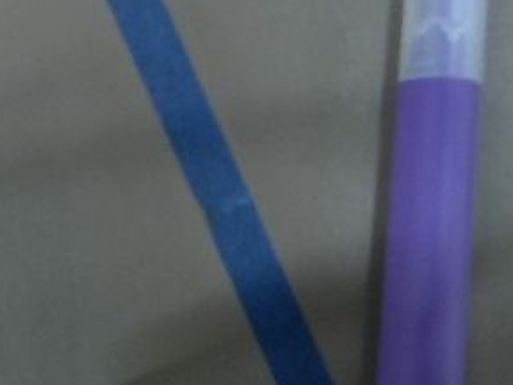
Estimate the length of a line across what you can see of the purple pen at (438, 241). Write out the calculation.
Physical size ≈ 1.5 cm
Edge pixels: (389, 238), (471, 244)
Apparent size = sqrt((471 - 389)^2 + (244 - 238)^2) = 82 px
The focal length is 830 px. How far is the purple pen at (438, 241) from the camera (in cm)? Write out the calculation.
Depth = focal length * physical size / apparent size = 830 * 1.5 / 82 = 15.2 cm
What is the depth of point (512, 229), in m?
0.16
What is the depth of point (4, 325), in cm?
15.9
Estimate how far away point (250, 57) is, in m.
0.16
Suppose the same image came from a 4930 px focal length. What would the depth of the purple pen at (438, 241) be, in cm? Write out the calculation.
Depth = focal length * physical size / apparent size = 4930 * 1.5 / 82 = 90.2 cm
